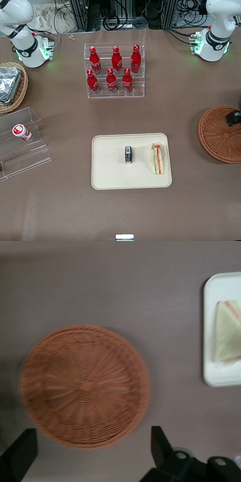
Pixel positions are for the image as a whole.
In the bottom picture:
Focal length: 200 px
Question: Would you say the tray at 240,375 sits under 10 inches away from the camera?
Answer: No.

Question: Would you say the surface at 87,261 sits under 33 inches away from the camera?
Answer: Yes.

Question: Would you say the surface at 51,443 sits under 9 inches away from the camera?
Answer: No.

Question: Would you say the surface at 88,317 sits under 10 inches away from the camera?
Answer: No.

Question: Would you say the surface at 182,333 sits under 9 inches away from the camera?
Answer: No.

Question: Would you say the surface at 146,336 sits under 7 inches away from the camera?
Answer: No.

